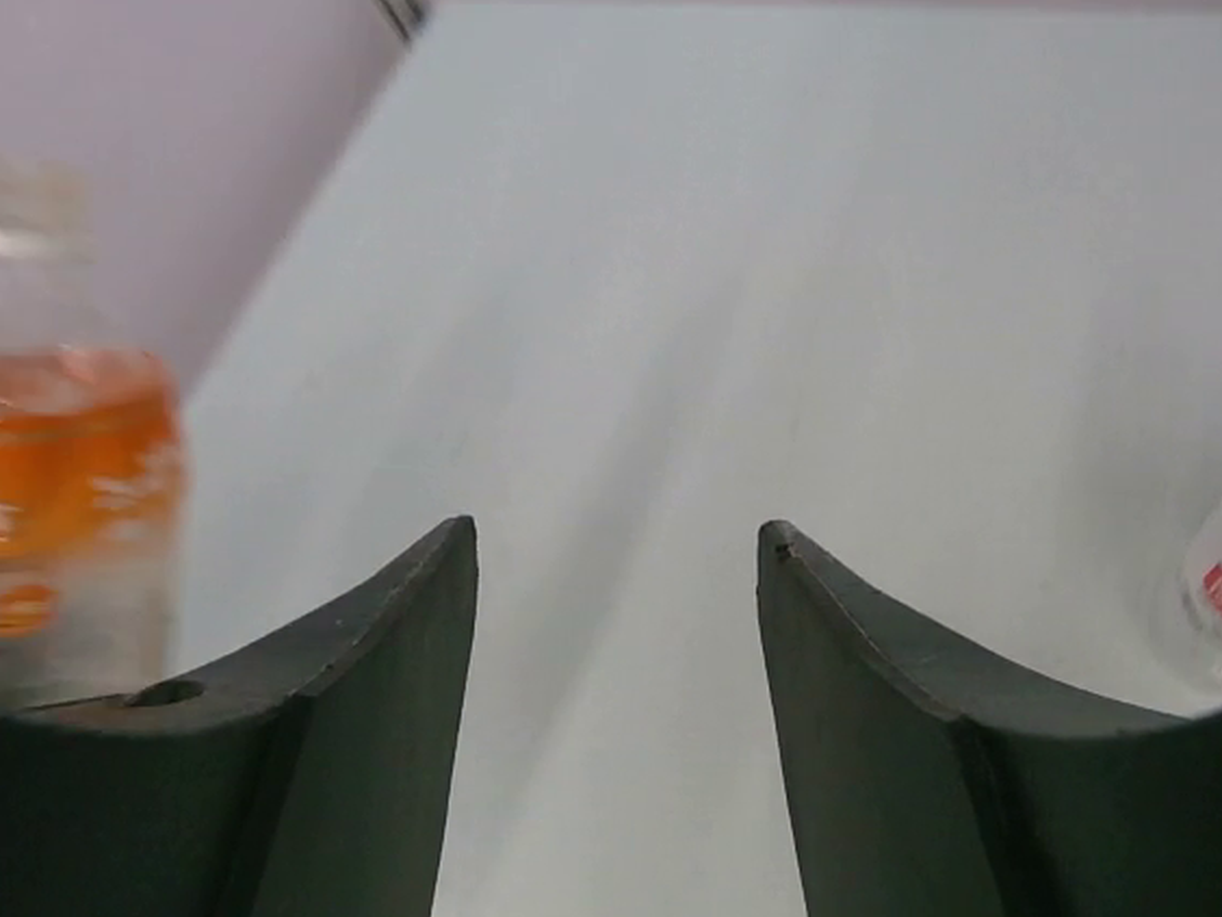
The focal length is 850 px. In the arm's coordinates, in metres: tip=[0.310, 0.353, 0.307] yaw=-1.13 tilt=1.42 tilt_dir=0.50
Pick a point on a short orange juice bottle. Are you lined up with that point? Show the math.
Short orange juice bottle: at (53, 454)
Where the gripper would land if it went straight down: (845, 774)
Gap right in the image ≈ -0.097 m
Gap up in the image ≈ 0.016 m
Image right, in the arm's axes = (cos(yaw), sin(yaw)) = (cos(-1.13), sin(-1.13)) = (0.427, -0.904)
Image up, in the arm's axes = (-sin(yaw), cos(yaw)) = (0.904, 0.427)
Move = gap right × image right + gap up × image up = -0.097 × (0.427, -0.904) + 0.016 × (0.904, 0.427) = (-0.027, 0.095) m
New position = tip + move = (0.310, 0.353) + (-0.027, 0.095) = (0.283, 0.448) m
Length of the move = √((-0.027)² + 0.095²) = 0.099 m
Lined up (within 0.02 m)? 0.099 ≥ 0.02, so no
